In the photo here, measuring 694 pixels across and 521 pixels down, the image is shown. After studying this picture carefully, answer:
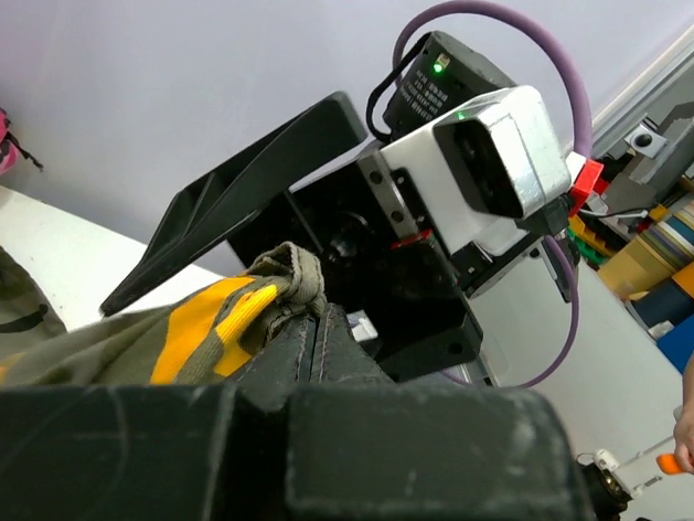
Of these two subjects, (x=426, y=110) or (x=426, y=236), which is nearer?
(x=426, y=236)

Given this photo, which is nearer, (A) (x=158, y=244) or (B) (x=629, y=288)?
(A) (x=158, y=244)

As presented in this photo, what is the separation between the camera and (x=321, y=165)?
0.17m

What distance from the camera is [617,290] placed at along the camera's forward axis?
2502 mm

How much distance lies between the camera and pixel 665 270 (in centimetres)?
236.1

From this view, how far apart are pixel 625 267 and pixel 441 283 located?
2790 millimetres

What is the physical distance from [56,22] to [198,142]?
236 mm

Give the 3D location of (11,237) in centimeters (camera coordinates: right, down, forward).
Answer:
(-48.5, -3.3, 61.0)

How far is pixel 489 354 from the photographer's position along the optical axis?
9.261 feet

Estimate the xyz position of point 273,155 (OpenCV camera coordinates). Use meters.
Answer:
(-0.029, -0.041, 0.169)

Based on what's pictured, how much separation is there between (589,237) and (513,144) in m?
2.98

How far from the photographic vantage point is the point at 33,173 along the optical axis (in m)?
0.69

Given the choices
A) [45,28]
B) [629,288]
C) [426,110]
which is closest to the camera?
[426,110]

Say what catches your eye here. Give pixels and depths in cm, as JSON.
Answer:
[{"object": "fabric", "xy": [203, 320], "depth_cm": 12.9}]

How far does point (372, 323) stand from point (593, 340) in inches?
102.28

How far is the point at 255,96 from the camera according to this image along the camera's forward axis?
675mm

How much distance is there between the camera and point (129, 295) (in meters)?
0.16

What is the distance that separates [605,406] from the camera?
7.253 ft
